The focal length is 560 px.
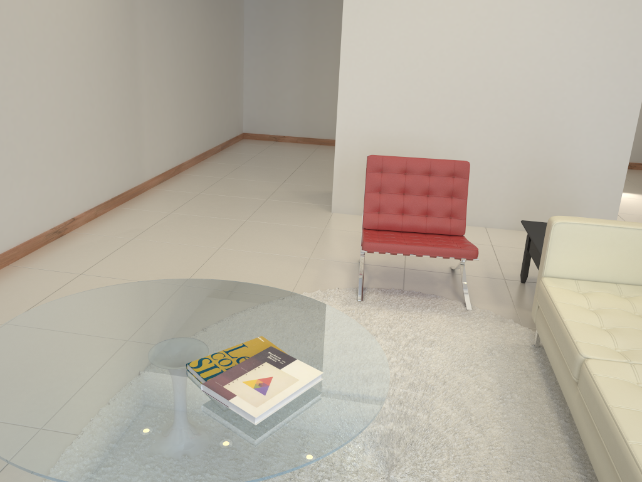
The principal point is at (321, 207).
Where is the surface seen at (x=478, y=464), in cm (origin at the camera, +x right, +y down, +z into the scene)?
(61, 99, 215)

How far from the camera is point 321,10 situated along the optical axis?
8023 mm

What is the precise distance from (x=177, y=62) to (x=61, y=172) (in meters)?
2.34

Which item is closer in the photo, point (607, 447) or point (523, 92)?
point (607, 447)

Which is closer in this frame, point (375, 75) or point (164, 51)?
point (375, 75)

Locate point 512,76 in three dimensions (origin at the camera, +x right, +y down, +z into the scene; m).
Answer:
(1.60, -1.09, 4.62)

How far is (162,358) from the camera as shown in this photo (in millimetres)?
2032

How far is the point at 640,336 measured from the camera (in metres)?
2.29

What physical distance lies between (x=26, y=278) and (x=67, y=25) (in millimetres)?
1897

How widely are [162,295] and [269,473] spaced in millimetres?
1200

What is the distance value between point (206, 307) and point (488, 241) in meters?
2.94

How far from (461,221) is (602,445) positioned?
6.56 ft

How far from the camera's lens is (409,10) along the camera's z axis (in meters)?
4.61

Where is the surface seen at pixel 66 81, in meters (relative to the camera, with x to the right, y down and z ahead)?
(-1.92, -0.95, 4.18)

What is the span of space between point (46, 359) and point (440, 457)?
1522 mm

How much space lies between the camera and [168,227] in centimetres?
460

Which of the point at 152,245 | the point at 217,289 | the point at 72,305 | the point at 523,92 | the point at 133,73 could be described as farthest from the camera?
the point at 133,73

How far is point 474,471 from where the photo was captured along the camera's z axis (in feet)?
6.93

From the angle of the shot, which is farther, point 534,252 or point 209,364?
point 534,252

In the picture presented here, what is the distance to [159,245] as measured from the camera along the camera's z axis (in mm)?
4204

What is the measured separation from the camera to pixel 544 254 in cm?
286

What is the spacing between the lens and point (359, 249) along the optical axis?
433cm

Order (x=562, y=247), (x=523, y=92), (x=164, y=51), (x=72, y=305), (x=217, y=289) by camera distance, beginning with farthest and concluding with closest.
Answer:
(x=164, y=51) > (x=523, y=92) > (x=562, y=247) > (x=217, y=289) > (x=72, y=305)
